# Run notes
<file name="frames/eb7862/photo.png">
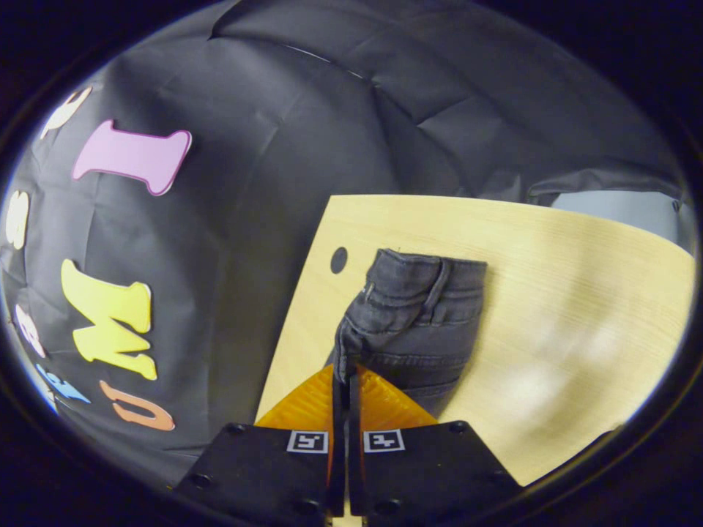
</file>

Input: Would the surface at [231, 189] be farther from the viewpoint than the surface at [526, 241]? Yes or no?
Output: yes
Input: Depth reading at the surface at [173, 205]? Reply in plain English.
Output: In this image, the depth of the surface at [173, 205] is roughly 0.366 metres.
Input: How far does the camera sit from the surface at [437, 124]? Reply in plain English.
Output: The distance from the camera to the surface at [437, 124] is 0.580 metres.
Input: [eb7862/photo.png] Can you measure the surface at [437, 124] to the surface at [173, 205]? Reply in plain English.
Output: The real-world distance between the surface at [437, 124] and the surface at [173, 205] is approximately 0.767 metres.
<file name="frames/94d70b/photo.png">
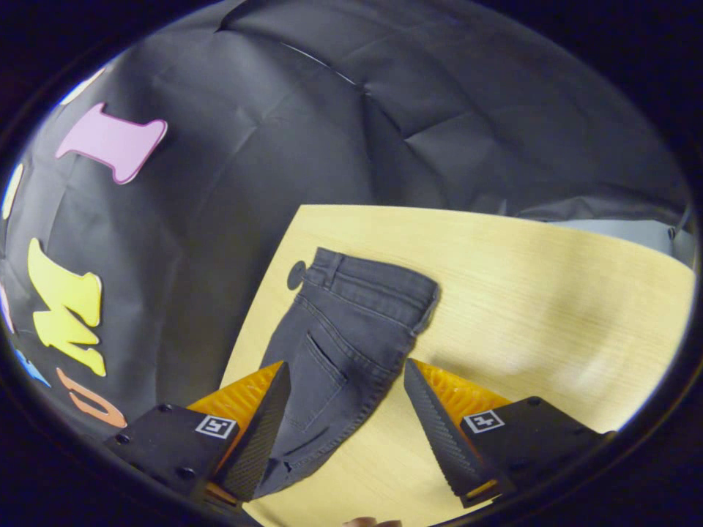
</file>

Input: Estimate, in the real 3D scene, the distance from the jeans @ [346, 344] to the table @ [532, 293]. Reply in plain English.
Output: The jeans @ [346, 344] and the table @ [532, 293] sit about 0.167 metres from each other.
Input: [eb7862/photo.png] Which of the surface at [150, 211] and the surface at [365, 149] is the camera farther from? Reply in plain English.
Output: Ranking the surface at [150, 211] and the surface at [365, 149] by depth, the farther comes out as the surface at [365, 149].
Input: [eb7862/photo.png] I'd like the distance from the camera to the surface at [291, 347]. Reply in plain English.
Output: The surface at [291, 347] sits 0.516 metres from the camera.
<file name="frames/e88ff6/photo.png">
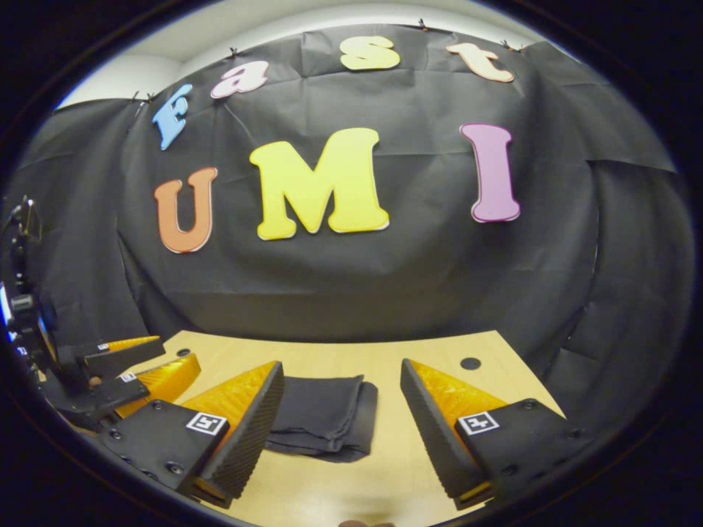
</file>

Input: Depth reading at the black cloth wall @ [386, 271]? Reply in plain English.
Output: In this image, the depth of the black cloth wall @ [386, 271] is roughly 0.585 metres.
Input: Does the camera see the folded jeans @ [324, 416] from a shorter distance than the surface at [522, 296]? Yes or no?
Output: yes
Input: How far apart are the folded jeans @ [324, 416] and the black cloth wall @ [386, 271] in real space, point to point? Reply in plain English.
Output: Measured in 3D, the distance from the folded jeans @ [324, 416] to the black cloth wall @ [386, 271] is 0.408 metres.
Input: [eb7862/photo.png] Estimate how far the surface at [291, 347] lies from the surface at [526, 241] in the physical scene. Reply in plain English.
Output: distance from the surface at [526, 241] to the surface at [291, 347] is roughly 0.526 metres
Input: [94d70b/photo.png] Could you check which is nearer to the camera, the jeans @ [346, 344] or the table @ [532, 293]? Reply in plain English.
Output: Between the jeans @ [346, 344] and the table @ [532, 293], the one more in the foreground is the table.
